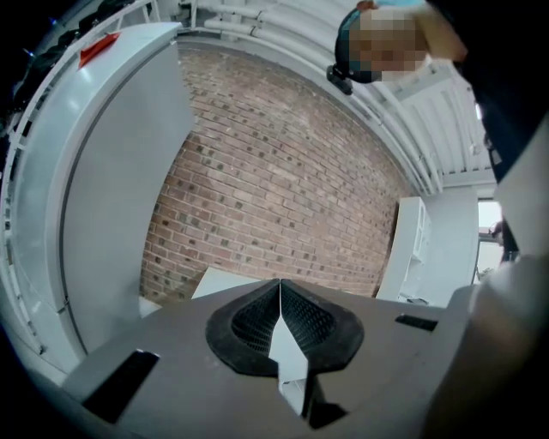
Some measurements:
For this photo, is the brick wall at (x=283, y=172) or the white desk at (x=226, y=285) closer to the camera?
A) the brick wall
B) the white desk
B) the white desk
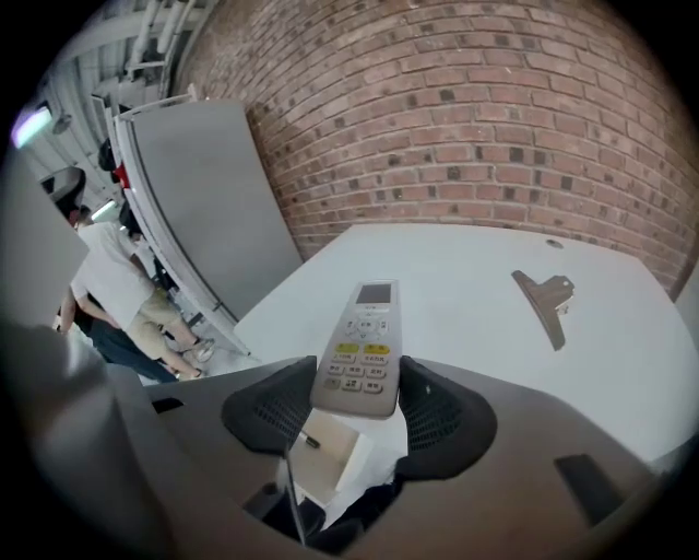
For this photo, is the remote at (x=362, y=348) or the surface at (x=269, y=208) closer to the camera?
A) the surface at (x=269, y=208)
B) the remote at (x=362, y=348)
B) the remote at (x=362, y=348)
